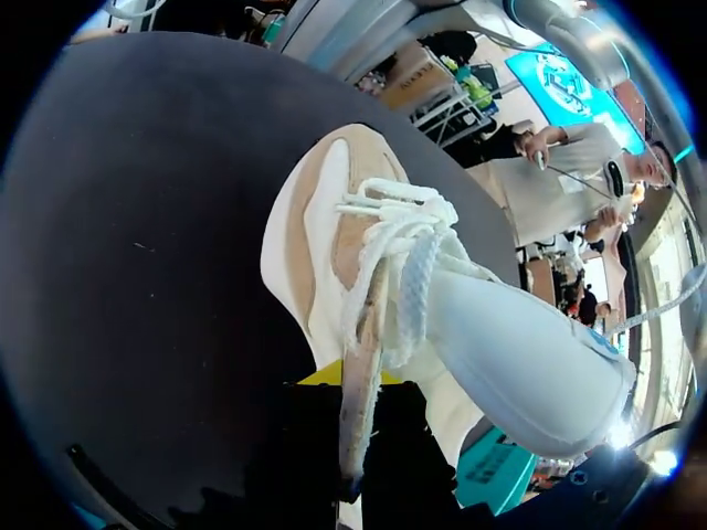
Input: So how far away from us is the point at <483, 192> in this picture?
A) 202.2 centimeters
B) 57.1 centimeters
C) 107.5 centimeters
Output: B)
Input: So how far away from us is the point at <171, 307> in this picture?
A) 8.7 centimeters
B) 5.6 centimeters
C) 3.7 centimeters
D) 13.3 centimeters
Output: D)
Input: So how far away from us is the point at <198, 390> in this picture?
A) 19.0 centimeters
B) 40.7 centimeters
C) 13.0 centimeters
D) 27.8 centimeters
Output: C)
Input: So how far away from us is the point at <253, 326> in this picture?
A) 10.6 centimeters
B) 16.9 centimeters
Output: B)
